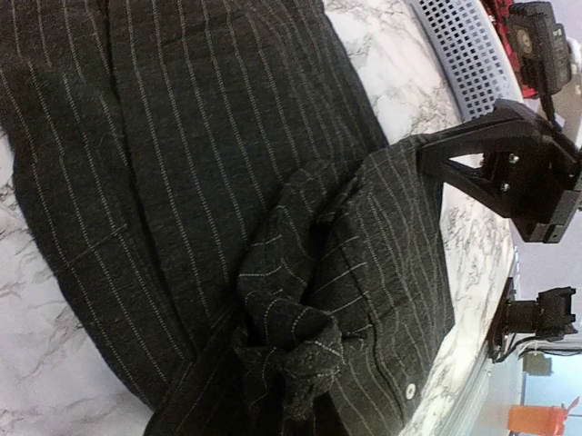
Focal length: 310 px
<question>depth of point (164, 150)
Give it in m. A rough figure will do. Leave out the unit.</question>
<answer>0.11</answer>
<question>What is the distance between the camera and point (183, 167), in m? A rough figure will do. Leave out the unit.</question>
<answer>0.11</answer>
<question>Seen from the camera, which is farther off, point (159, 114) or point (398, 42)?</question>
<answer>point (398, 42)</answer>
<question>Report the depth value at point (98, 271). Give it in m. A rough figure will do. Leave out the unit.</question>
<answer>0.10</answer>
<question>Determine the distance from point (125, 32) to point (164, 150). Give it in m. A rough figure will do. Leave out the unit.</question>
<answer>0.06</answer>
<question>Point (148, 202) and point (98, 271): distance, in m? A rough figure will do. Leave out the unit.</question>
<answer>0.03</answer>
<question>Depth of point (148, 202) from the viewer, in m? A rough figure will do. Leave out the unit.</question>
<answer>0.11</answer>
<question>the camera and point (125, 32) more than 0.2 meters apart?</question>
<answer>No.</answer>
